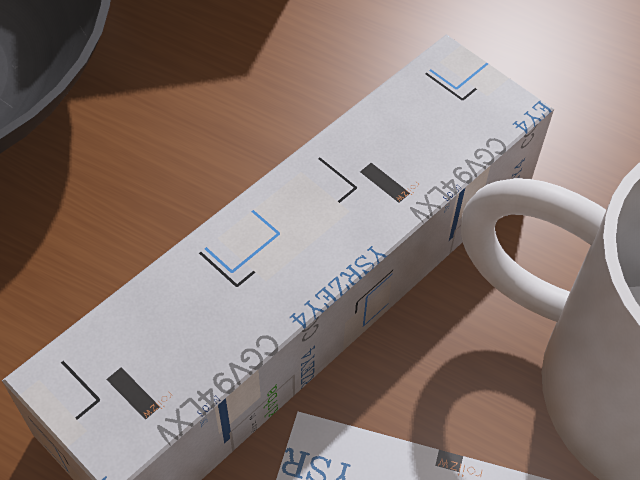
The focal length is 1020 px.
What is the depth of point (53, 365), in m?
0.27
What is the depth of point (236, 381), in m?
0.27
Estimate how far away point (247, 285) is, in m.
0.29
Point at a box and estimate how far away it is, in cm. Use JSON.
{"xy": [279, 277], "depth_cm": 28.9}
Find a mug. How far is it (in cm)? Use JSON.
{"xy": [586, 320], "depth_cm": 26.7}
